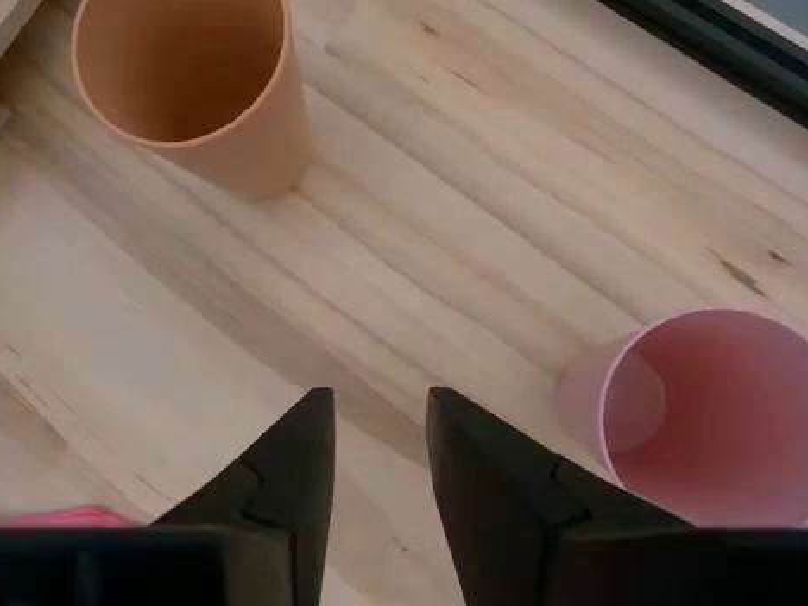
How far does the pink cup @ 720,422 sit to either side of the jaws?
(A) 16 cm left (B) 16 cm right
Answer:
(B) 16 cm right
Tell me how much farther the gripper must advance to line up with the pink cup @ 720,422.
(A) 12 cm (B) 6 cm
Answer:
(A) 12 cm
